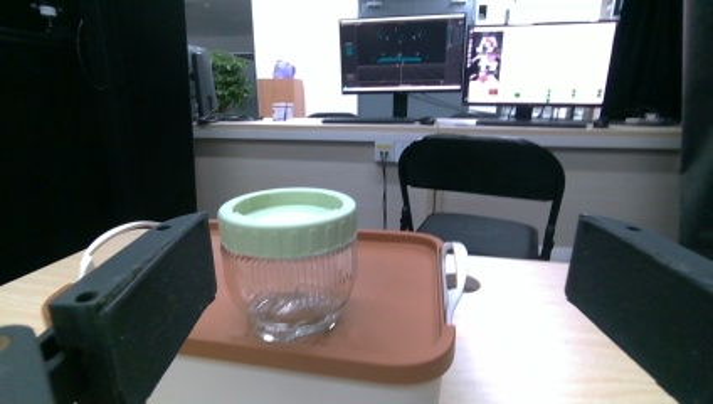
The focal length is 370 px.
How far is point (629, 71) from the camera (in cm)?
170.4
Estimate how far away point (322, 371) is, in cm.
18.3
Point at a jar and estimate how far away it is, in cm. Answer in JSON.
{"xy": [288, 260], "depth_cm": 17.8}
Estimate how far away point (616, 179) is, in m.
1.414
